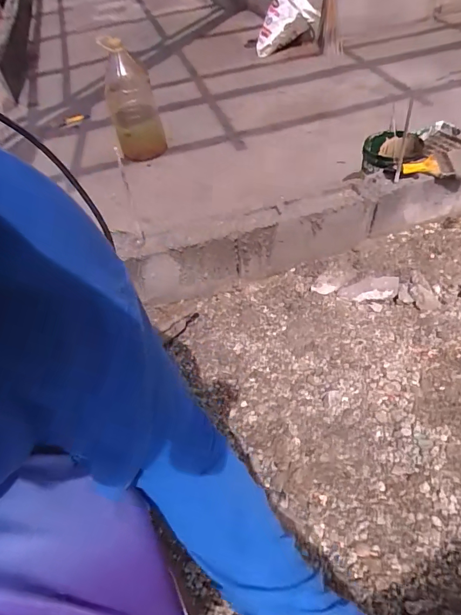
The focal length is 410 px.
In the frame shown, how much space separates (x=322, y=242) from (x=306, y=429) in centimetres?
61.6

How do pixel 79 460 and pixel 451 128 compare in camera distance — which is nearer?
pixel 79 460

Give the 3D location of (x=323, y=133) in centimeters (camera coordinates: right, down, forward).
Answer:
(37.1, -69.6, 163.1)

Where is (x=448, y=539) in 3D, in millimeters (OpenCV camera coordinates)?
(309, 328, 578)

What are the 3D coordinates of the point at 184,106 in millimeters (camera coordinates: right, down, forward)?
(-224, -987, 1997)

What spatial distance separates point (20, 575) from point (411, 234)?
1192 millimetres

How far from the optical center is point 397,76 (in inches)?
78.80

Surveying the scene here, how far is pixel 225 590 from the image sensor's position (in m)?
0.41

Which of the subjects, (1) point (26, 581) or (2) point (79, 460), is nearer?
(1) point (26, 581)

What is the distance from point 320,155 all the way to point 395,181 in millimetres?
531

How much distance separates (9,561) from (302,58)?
2633 millimetres

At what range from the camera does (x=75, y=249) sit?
245mm

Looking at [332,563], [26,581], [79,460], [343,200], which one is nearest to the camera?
[26,581]

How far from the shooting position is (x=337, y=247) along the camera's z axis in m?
1.21

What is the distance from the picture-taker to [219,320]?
1.02 metres

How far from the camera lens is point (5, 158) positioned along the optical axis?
21.5cm

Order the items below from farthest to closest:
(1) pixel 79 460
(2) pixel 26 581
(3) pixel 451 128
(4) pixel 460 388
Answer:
(3) pixel 451 128 → (4) pixel 460 388 → (1) pixel 79 460 → (2) pixel 26 581

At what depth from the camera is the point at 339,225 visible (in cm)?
113.8

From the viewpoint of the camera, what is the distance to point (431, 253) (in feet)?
3.25

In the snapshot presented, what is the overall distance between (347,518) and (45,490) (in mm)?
458

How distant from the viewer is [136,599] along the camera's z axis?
0.30 metres

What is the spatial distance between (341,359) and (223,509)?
1.650 ft

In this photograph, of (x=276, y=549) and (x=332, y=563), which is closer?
(x=276, y=549)
